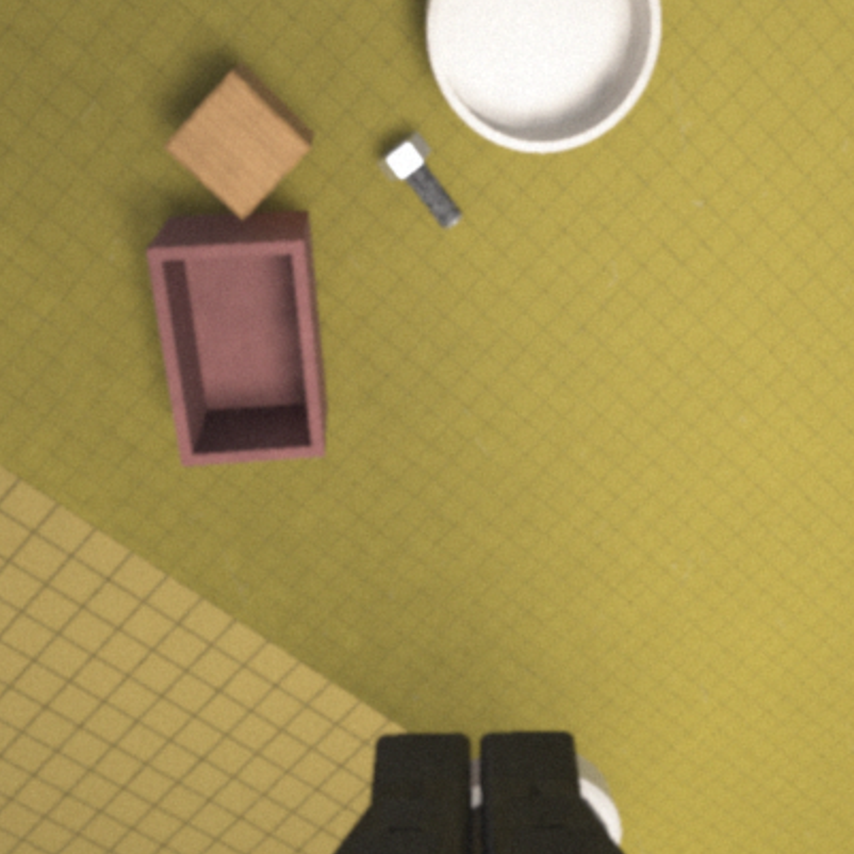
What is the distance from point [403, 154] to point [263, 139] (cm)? 5 centimeters
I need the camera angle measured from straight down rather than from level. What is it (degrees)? 25°
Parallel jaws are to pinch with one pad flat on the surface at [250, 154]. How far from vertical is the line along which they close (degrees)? 0°
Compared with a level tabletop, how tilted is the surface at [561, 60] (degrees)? 0°
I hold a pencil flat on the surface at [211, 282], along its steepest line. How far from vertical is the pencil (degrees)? 90°
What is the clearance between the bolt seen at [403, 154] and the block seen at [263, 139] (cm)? 2 centimeters
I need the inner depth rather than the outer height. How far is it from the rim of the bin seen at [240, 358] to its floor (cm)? 4 centimeters
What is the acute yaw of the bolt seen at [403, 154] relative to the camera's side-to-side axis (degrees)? 53°
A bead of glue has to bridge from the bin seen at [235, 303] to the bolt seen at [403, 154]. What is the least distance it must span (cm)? 3 centimeters
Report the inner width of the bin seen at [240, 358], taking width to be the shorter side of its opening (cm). 4 centimeters
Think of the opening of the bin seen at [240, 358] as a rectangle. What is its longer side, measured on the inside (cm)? 7 centimeters
